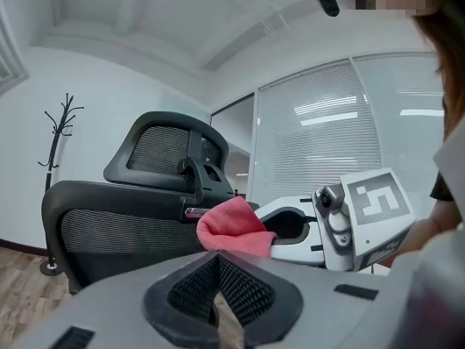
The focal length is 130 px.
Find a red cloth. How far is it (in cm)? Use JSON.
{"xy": [231, 226], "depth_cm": 13.8}
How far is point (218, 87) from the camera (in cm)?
206.0
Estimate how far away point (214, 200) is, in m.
0.20
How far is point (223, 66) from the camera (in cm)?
206.2
